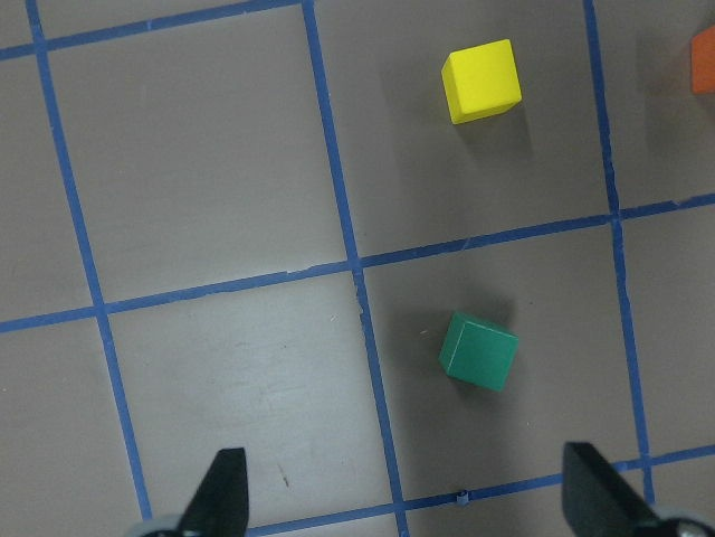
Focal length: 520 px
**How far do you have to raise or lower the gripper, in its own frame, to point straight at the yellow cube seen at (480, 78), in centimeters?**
The up/down offset of the yellow cube seen at (480, 78) from the tool axis, in the gripper frame, is 18.3 centimeters up.

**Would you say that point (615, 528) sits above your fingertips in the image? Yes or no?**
No.

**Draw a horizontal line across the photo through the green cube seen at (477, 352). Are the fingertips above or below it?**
The fingertips appear below the green cube seen at (477, 352) in the photo.

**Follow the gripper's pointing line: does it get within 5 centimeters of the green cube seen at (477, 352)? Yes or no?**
No.

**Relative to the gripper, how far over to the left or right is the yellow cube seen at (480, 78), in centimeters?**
Roughly 8.4 centimeters right for the yellow cube seen at (480, 78).

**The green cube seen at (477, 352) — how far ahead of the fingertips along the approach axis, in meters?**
Looks like 0.269 meters.

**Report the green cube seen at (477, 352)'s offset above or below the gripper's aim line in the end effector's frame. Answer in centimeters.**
The TCP, moving up or down in the tool frame to center on the green cube seen at (477, 352), needs to go 4.0 centimeters down.

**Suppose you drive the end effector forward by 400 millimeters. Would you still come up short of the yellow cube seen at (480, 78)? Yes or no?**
No.

